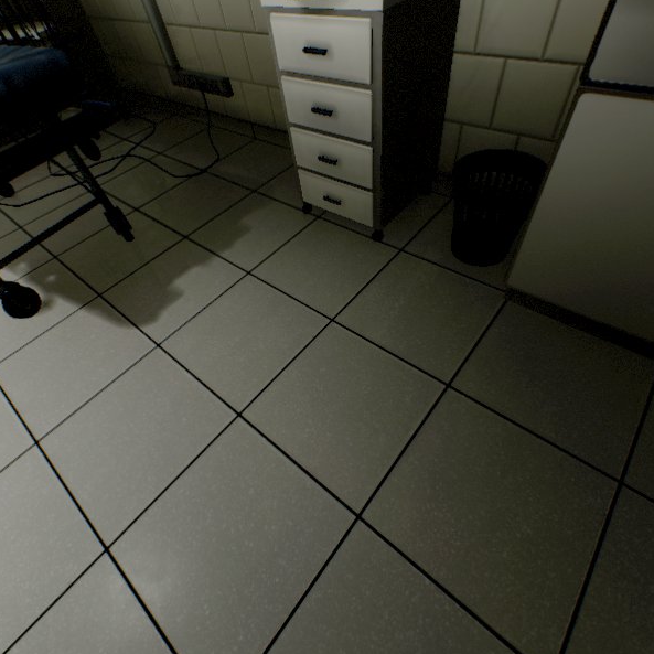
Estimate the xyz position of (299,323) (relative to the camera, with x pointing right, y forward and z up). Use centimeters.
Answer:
(-11, 141, 1)

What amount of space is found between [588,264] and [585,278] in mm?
53

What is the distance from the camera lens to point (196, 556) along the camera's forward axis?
0.95m

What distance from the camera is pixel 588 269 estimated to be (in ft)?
3.43

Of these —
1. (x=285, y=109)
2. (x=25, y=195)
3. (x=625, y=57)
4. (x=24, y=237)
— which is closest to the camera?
(x=625, y=57)

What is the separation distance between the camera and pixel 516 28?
4.09ft

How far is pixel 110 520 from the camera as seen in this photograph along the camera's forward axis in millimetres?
1029

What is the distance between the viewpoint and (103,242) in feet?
6.34

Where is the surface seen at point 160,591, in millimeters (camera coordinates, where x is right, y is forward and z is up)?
(-430, 905, -683)

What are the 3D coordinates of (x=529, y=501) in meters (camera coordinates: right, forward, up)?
(0.54, 0.94, -0.47)

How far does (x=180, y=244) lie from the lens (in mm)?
1840

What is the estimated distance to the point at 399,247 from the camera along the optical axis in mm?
1630

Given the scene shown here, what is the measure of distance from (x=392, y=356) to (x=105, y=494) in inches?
40.0

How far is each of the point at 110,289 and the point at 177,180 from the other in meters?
0.97

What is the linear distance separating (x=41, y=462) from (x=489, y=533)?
1.39m

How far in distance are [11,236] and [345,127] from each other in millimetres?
2063

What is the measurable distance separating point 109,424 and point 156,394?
17 cm

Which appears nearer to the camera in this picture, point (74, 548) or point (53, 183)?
point (74, 548)

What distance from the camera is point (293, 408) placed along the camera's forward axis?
1.18m

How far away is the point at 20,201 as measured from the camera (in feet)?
7.67

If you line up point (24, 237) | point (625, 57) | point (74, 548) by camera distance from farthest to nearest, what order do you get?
point (24, 237)
point (74, 548)
point (625, 57)

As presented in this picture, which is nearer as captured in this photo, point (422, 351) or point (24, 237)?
point (422, 351)

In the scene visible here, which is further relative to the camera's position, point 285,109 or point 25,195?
point 25,195
